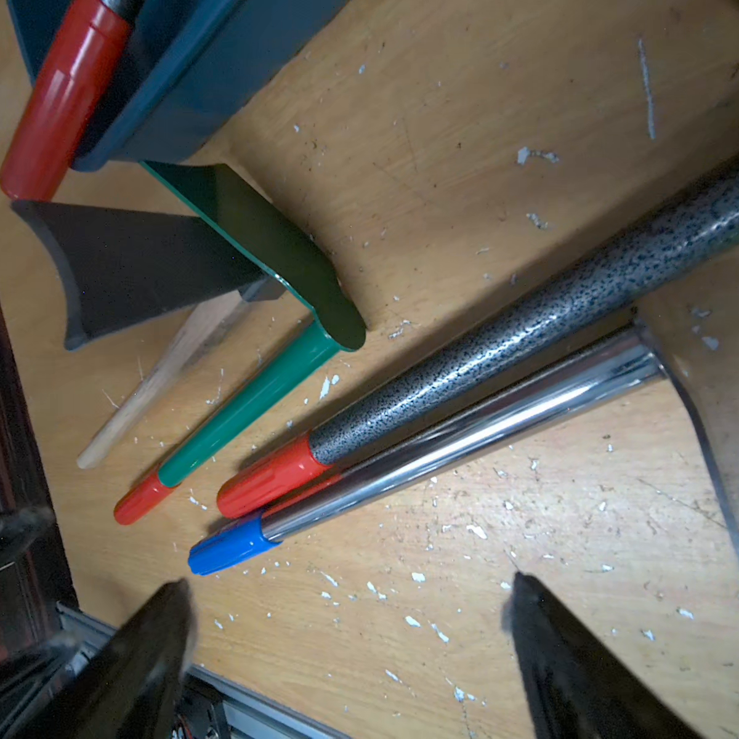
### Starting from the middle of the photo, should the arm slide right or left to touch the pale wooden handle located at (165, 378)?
Left

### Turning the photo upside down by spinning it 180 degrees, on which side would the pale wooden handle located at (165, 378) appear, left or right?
Right

